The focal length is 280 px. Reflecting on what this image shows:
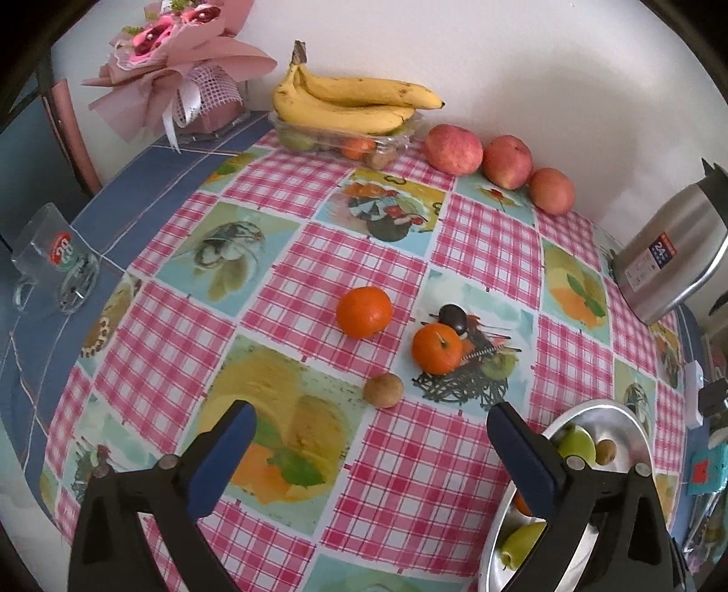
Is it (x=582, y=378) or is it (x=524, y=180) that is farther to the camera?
(x=524, y=180)

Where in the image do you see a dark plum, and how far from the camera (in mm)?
(454, 318), 212 mm

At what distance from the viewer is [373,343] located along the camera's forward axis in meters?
0.215

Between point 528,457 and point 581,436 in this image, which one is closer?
point 528,457

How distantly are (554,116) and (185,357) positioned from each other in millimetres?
523

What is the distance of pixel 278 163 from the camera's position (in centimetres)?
30.4

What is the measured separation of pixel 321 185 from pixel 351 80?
0.511ft

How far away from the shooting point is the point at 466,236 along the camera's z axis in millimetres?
274

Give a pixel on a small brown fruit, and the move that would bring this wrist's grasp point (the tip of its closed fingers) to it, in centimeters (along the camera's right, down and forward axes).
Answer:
[383, 390], offset (1.0, 1.1, 4.9)

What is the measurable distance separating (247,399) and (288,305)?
0.270 ft

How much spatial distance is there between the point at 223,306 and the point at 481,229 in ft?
0.892

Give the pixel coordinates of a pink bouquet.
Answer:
(182, 59)

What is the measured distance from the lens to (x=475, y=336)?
22.6 cm

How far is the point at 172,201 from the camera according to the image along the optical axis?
26.8 centimetres

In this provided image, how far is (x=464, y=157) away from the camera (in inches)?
11.58

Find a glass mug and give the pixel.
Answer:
[50, 260]

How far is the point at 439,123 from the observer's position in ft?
1.104

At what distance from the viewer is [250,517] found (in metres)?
0.145

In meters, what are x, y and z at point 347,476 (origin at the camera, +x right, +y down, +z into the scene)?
(-0.015, 0.106, 0.169)

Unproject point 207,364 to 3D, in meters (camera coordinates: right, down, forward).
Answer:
(-0.127, 0.034, 0.191)

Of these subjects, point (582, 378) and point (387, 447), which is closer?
point (387, 447)
